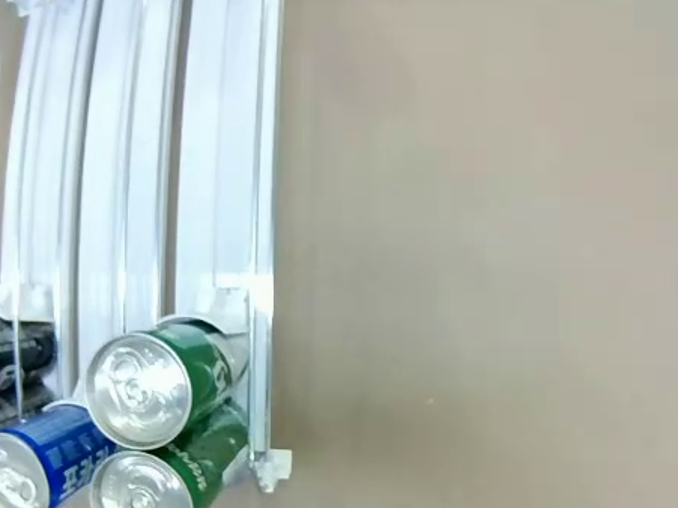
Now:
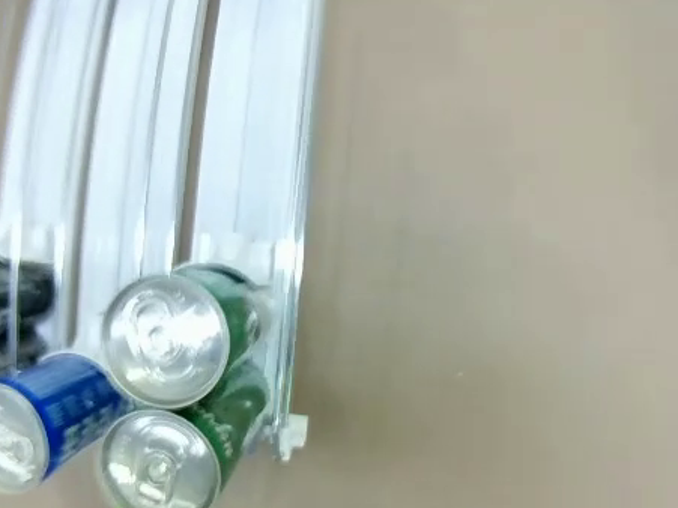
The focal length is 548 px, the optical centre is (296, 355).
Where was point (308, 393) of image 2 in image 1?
[291, 425]
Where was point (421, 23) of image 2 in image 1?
[372, 70]
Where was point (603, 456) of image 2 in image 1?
[581, 469]
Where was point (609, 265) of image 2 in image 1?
[571, 284]
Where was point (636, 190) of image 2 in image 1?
[594, 208]
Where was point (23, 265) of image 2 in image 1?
[23, 324]
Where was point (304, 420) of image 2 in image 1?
[287, 453]
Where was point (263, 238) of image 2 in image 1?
[237, 288]
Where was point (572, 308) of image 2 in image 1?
[536, 330]
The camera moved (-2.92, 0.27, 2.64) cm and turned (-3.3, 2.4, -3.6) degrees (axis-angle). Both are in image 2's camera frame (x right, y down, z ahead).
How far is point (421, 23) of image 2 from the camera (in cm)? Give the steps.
Match in image 1: (372, 70)
Lens distortion: too large to triangulate
Depth ≈ 29.6 cm
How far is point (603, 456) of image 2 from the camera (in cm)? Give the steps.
Match in image 1: (581, 469)
Lens distortion: too large to triangulate
Depth ≈ 32.9 cm
